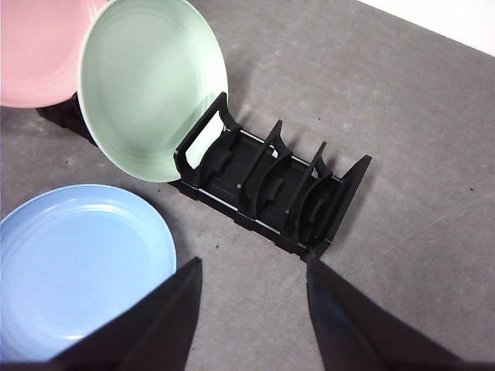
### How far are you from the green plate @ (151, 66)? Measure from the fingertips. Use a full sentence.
The straight-line distance between the gripper tips and the green plate @ (151, 66) is 331 mm.

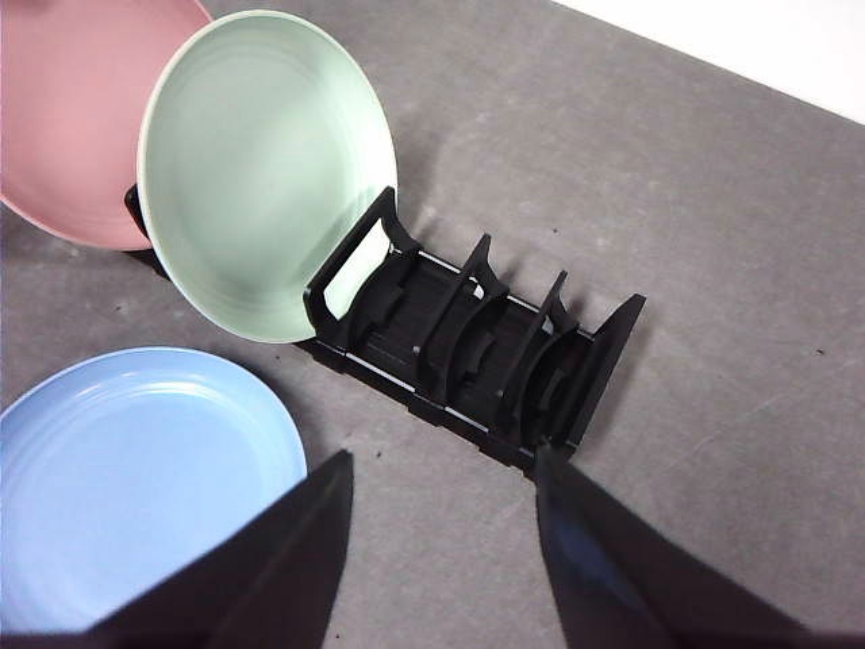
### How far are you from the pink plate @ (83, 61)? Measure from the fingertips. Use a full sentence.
The straight-line distance between the gripper tips and the pink plate @ (83, 61) is 431 mm.

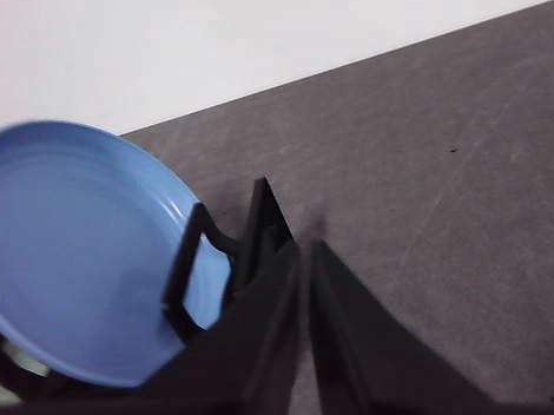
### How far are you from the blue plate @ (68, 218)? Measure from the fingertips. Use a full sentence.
The straight-line distance between the gripper tips and the blue plate @ (68, 218) is 286 mm.

